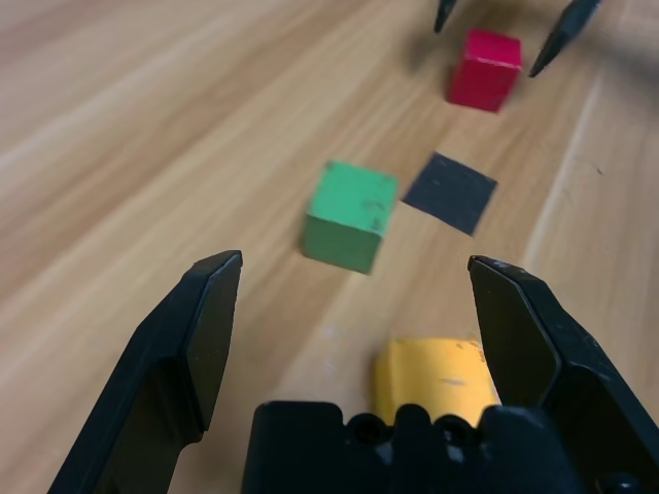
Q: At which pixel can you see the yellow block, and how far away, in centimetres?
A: [438, 376], 16 centimetres
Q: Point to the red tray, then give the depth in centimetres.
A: not in this picture
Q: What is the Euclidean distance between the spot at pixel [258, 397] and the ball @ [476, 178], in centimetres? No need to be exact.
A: ball not visible
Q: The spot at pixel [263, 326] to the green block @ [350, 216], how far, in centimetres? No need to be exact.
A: ~7 centimetres
